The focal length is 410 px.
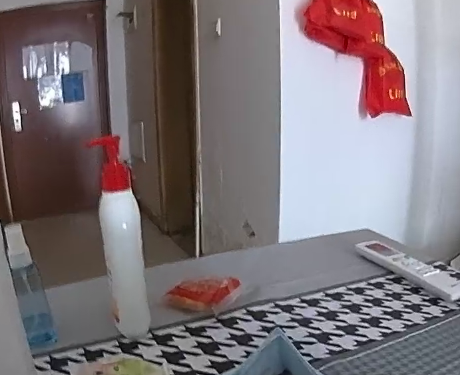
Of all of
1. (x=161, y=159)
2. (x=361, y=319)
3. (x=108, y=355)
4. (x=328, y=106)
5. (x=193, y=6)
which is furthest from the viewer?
(x=161, y=159)

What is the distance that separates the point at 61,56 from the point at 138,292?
3632 millimetres

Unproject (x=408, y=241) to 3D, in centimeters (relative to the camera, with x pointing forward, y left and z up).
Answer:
(188.5, -88.5, -22.7)

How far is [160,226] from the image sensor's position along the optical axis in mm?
3091

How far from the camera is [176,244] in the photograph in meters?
2.80

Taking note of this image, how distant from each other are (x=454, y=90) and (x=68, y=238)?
2.80 meters

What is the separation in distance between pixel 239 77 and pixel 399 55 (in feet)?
2.31

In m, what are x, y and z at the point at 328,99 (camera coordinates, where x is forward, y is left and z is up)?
(1.525, -0.369, 0.348)

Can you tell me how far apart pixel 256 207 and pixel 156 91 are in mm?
1458

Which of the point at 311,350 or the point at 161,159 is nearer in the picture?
the point at 311,350

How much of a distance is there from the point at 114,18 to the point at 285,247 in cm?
359.2

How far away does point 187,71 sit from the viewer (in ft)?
9.17

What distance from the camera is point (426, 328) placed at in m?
0.40

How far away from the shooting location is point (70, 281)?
222.4 cm

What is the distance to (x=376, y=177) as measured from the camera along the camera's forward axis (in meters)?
1.70

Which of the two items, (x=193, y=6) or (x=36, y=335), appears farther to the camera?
(x=193, y=6)

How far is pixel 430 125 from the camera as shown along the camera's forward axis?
5.887ft

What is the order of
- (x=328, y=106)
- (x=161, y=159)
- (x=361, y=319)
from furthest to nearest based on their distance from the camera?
(x=161, y=159)
(x=328, y=106)
(x=361, y=319)

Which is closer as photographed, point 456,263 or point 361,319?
point 361,319

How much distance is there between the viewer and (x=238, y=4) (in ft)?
5.38

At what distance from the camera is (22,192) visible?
3.48m

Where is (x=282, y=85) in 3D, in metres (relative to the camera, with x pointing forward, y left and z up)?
(1.438, -0.186, 0.370)

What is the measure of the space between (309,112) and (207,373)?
129.6 centimetres
